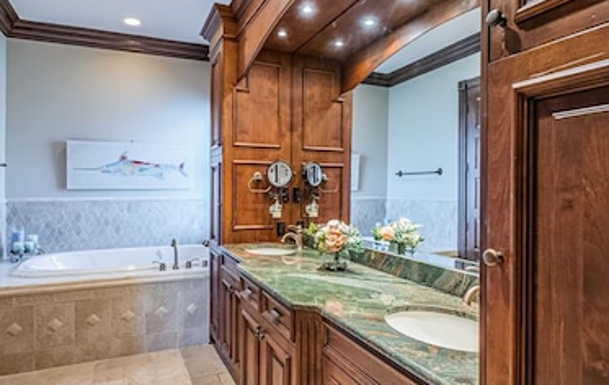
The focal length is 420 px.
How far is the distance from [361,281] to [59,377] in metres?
2.26

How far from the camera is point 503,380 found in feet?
2.57

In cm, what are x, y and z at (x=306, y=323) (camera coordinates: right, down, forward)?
(0, 48, 150)

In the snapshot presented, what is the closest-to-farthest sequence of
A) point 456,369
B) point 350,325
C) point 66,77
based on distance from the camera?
point 456,369 < point 350,325 < point 66,77

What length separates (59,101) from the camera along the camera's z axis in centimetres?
384

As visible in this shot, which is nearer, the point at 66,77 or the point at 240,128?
the point at 240,128

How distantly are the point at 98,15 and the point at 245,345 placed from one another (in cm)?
307

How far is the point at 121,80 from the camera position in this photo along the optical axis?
159 inches

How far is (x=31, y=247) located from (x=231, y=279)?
6.97 ft

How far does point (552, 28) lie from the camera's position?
719mm

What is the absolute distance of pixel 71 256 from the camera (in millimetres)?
3794

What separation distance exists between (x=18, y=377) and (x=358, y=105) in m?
2.92

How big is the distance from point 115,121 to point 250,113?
175 cm

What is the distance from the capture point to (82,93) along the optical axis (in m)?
3.91

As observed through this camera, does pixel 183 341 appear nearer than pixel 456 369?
No

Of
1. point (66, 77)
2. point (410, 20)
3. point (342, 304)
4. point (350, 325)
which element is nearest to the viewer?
point (350, 325)

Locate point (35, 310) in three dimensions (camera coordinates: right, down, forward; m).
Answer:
(-1.89, 0.83, 2.83)

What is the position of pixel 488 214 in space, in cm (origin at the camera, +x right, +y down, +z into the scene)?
(36, 4, 84)

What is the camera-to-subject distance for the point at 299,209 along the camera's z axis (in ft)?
10.6

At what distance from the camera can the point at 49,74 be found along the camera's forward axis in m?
3.81

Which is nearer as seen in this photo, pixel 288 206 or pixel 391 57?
pixel 391 57

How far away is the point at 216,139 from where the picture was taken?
3235 millimetres

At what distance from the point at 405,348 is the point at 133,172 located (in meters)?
3.63
